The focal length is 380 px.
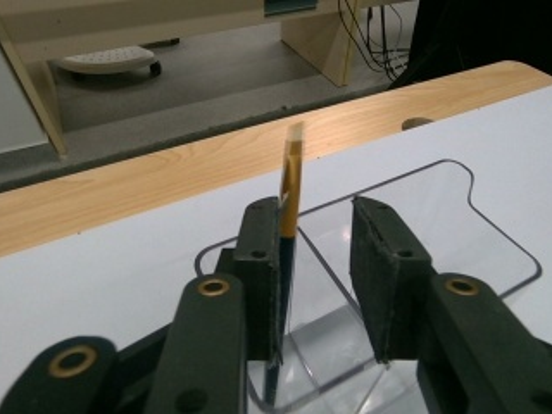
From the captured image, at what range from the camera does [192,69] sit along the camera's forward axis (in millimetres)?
1737

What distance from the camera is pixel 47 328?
0.218 metres

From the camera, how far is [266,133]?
0.393m

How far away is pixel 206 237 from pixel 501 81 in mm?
450

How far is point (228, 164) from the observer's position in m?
0.357

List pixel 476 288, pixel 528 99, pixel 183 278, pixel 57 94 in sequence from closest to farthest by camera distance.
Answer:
1. pixel 476 288
2. pixel 183 278
3. pixel 528 99
4. pixel 57 94

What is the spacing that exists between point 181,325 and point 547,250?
11.51 inches

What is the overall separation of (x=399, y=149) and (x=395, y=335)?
0.953 feet

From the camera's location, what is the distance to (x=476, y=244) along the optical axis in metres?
0.172

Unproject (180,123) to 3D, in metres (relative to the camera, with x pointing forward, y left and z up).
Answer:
(1.441, 0.368, 0.322)

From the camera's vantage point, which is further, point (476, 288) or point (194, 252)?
point (194, 252)

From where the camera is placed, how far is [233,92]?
1.605 meters

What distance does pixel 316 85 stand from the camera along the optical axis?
1.675 meters

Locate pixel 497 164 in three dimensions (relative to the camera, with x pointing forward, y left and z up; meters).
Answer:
(0.332, -0.198, 0.038)

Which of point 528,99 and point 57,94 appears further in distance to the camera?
point 57,94

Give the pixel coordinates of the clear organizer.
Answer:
(430, 214)

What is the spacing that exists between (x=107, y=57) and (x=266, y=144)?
145.8 centimetres

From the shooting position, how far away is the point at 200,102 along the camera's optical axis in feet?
5.052
